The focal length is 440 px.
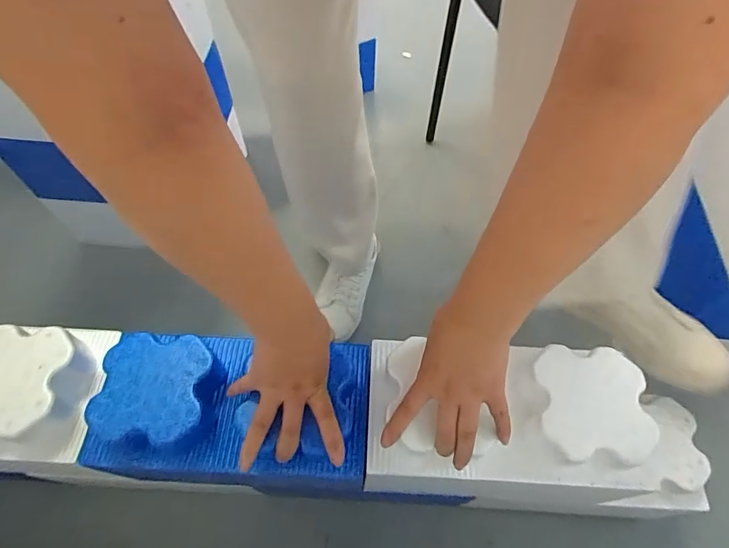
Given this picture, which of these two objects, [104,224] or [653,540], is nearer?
[653,540]

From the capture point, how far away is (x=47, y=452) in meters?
0.46

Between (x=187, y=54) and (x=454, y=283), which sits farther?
(x=454, y=283)

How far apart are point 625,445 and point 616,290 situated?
0.24m

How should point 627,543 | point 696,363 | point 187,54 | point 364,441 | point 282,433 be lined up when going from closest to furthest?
point 187,54 < point 282,433 < point 364,441 < point 696,363 < point 627,543

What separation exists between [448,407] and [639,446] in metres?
0.19

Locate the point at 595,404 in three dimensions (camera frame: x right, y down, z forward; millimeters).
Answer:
(235, 133, 452)

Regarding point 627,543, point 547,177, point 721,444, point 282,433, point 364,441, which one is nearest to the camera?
point 547,177

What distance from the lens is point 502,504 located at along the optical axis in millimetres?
602

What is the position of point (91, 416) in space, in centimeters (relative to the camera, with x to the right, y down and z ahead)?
(-27.4, 14.3, 44.8)

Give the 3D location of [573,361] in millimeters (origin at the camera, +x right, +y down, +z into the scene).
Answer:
(226, 94, 480)

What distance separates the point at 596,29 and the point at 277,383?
0.36 m

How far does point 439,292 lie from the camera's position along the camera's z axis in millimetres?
1046

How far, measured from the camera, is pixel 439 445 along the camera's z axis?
16.68 inches

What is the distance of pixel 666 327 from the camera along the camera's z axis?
55.7 centimetres

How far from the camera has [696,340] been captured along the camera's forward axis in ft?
1.83

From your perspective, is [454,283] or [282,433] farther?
[454,283]

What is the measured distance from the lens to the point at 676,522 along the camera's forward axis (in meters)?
0.76

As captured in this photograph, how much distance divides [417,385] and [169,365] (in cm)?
26.3

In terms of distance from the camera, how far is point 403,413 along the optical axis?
0.42m

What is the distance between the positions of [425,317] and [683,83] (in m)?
0.86

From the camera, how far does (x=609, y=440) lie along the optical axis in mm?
430

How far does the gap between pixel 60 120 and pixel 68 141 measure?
1.2 centimetres
